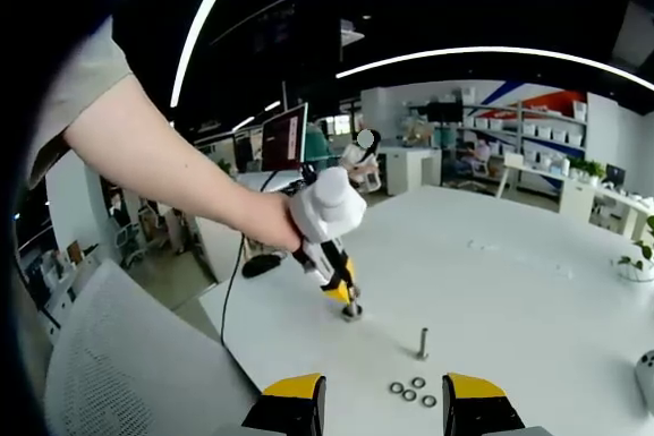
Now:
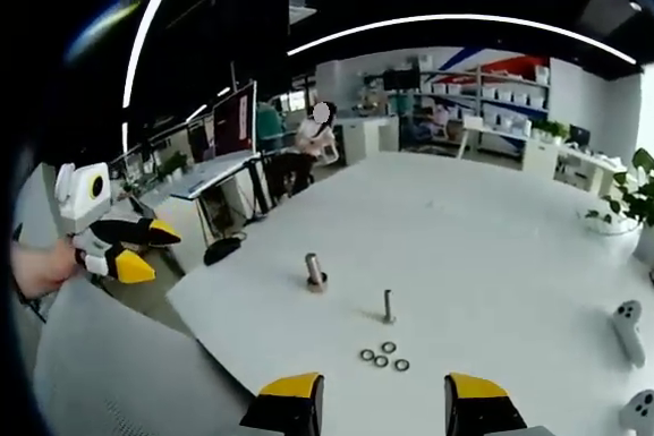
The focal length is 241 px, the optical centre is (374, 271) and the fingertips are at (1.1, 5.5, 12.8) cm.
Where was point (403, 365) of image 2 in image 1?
[430, 401]
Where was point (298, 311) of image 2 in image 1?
[331, 338]
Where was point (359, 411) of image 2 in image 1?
out of view
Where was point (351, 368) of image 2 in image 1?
[379, 399]
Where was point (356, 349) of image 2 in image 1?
[386, 381]
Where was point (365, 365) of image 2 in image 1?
[393, 397]
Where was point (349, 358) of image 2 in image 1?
[378, 389]
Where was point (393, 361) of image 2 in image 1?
[421, 397]
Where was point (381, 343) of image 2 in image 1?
[411, 378]
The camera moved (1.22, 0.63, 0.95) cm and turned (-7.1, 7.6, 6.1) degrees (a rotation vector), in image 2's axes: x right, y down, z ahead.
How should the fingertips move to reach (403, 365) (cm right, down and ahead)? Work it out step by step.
Match in image 1: (430, 401)
Lens distortion: too large to triangulate
Estimated depth ≈ 28.2 cm
Right of the camera ≈ 3.7 cm
Down from the camera ≈ 11.7 cm
From the fingertips = (right, down, depth) - fingertips = (3.7, 11.7, 28.2) - (1.1, 5.5, 12.8) = (2.6, 6.2, 15.4) cm
If I closed now, would that point be between the fingertips? no
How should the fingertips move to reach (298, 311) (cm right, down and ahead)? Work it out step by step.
Match in image 1: (331, 338)
Lens distortion: small
Without the rotation = (331, 338) rotated by (7.1, -7.6, -6.1) degrees = (305, 314)
Shift in x = 305 - 298 = 7 px, too small to triangulate
Estimated depth ≈ 36.3 cm
Right of the camera ≈ -11.9 cm
Down from the camera ≈ 6.4 cm
From the fingertips = (right, down, depth) - fingertips = (-11.9, 6.4, 36.3) - (1.1, 5.5, 12.8) = (-13.0, 0.9, 23.5) cm
If I closed now, would that point be between the fingertips? no
